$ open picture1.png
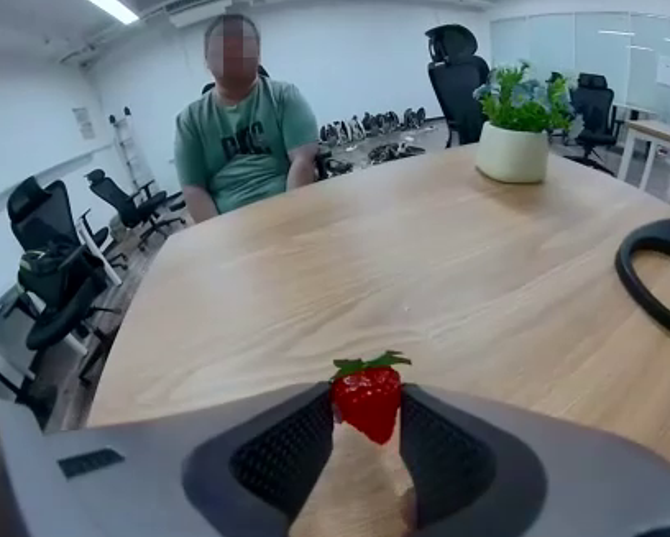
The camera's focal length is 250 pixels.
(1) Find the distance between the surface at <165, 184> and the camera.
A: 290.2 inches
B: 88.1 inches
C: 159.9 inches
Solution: C: 159.9 inches
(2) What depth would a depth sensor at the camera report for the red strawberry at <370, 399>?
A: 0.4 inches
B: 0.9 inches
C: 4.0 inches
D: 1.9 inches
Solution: C: 4.0 inches
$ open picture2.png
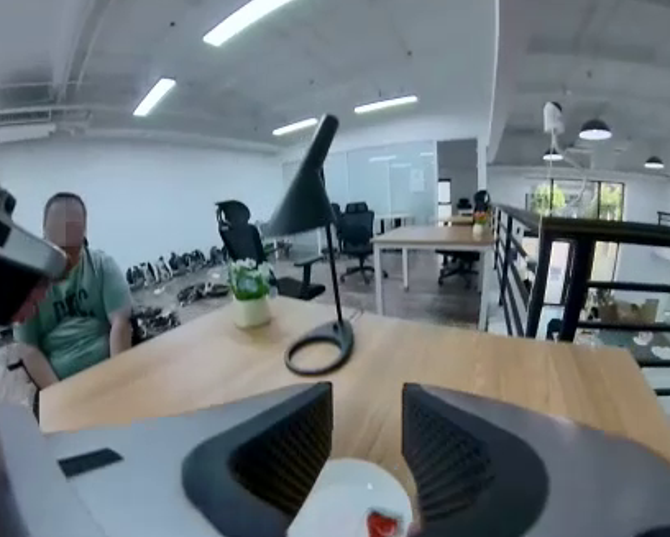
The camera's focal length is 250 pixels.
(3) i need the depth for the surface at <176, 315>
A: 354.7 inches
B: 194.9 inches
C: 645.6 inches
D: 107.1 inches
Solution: D: 107.1 inches
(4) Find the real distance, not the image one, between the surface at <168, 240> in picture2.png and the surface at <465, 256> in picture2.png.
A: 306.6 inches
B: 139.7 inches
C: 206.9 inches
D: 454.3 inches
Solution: C: 206.9 inches
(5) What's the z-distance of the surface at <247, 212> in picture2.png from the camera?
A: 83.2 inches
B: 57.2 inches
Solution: B: 57.2 inches
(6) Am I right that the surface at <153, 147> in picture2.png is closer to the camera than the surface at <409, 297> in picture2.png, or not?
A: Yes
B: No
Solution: B: No
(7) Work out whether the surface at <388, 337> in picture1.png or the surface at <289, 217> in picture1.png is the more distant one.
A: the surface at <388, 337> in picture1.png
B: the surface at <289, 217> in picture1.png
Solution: B: the surface at <289, 217> in picture1.png
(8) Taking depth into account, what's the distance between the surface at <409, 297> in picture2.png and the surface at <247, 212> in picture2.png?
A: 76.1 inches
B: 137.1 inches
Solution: A: 76.1 inches
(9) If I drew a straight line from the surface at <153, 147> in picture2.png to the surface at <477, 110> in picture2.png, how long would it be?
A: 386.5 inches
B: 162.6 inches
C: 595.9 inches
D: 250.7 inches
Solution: D: 250.7 inches
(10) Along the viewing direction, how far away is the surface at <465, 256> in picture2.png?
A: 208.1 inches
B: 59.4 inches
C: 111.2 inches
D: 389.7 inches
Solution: C: 111.2 inches
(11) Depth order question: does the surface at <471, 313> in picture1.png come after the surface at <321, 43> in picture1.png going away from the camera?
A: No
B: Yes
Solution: A: No
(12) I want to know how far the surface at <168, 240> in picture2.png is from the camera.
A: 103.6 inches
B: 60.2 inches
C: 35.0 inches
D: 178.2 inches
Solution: D: 178.2 inches
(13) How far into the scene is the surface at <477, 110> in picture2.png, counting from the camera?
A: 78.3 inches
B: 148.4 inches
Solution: B: 148.4 inches
